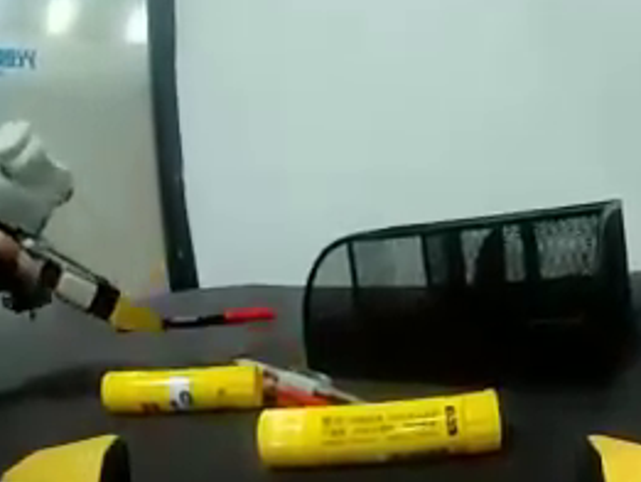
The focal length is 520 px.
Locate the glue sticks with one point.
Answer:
(182, 389)

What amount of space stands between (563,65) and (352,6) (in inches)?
14.33

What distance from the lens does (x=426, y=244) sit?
1.299ft

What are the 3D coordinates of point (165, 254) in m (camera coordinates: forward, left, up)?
(1.147, 0.352, -0.033)

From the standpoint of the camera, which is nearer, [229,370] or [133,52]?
[229,370]

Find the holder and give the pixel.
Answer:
[470,284]

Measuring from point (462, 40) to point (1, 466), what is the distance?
0.697 metres

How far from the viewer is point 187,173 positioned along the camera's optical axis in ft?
3.693

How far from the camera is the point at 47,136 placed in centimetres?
95.4

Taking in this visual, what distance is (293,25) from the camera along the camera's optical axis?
86.6 centimetres

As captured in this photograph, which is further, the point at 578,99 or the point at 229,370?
the point at 578,99

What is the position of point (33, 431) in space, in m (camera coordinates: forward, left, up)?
(0.297, 0.195, -0.130)

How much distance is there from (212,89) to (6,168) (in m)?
0.758

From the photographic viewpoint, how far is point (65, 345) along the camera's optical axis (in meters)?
0.586

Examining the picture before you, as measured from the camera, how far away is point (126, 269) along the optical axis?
3.544 ft

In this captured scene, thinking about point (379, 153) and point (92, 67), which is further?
point (92, 67)

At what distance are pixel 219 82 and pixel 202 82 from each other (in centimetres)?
6.1

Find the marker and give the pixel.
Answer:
(224, 318)

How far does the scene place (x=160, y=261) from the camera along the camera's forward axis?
1.144 m

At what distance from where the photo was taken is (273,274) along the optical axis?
97.5cm
